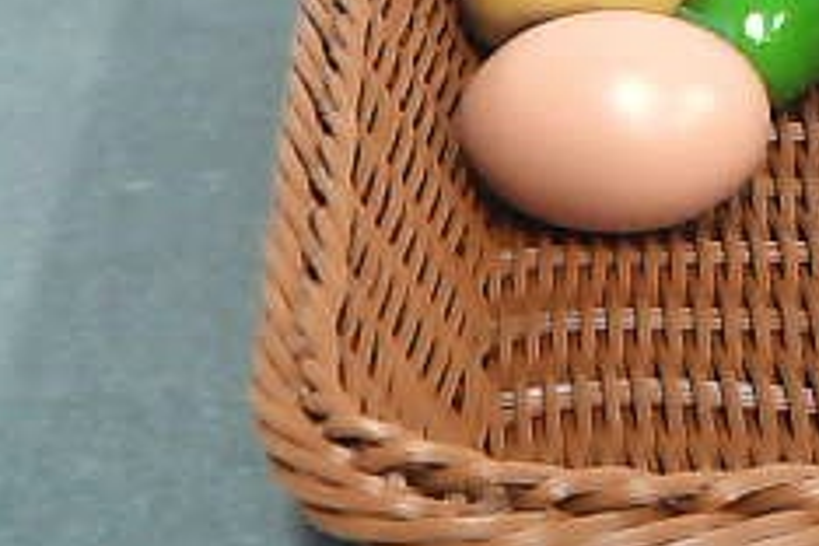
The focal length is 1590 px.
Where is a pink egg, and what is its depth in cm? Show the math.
Location: (610, 117)
Endpoints: (456, 120), (768, 120)
Span in pixels = 768 - 456 = 312 px
Real span ~ 5.9 cm
Distance = focal length * real span / span in pixels = 1590 * 5.9 / 312 = 30.1 cm
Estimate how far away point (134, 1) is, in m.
0.445
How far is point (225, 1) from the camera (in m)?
0.441
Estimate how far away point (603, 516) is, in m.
0.197
